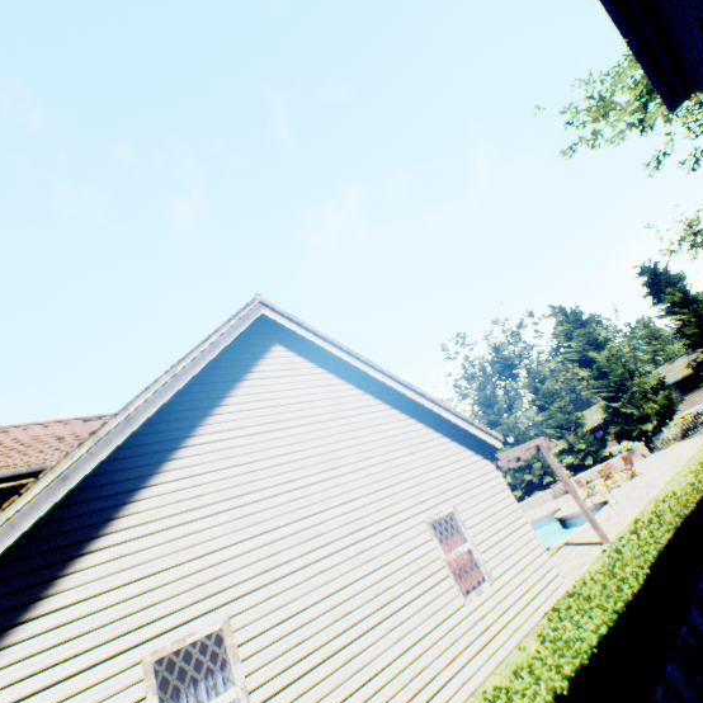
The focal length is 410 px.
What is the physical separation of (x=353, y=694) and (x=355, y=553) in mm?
1776

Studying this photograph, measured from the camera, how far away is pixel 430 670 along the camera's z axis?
20.8 feet

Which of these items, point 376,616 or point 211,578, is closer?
point 211,578

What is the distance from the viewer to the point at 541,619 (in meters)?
8.06

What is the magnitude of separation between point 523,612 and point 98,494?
7807 mm

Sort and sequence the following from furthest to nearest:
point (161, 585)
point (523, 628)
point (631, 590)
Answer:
point (523, 628), point (631, 590), point (161, 585)

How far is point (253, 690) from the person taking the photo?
5.08m

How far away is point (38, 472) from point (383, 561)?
546 centimetres

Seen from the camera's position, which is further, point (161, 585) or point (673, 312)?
point (673, 312)

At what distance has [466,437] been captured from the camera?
10.3 metres

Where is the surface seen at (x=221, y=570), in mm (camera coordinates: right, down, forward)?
(-1770, 2991, 5681)

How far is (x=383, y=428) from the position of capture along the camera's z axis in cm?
896

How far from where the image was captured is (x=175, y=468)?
616 cm

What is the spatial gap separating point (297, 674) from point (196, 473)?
300cm

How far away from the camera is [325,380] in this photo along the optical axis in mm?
8911

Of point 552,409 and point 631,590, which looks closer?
point 631,590

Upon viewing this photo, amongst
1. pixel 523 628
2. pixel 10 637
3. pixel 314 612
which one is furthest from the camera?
pixel 523 628

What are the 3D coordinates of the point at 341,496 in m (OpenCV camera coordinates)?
(-0.16, 2.61, 7.37)

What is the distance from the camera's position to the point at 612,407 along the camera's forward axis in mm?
31407

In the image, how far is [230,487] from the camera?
6.42 metres

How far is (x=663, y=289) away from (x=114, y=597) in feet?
123

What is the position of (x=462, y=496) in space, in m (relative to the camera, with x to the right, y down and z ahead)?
(2.46, 3.20, 8.97)

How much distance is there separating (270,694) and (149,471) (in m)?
3.26
